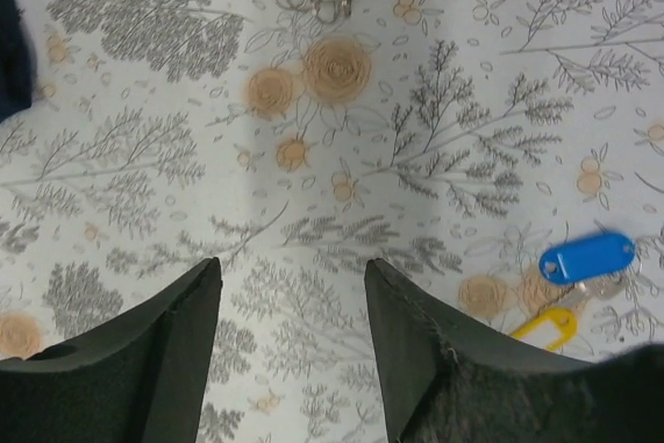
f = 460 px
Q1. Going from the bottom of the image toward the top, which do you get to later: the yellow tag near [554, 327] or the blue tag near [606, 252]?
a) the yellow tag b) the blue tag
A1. b

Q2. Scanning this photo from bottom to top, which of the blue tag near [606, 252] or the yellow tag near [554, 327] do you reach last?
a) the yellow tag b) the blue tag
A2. b

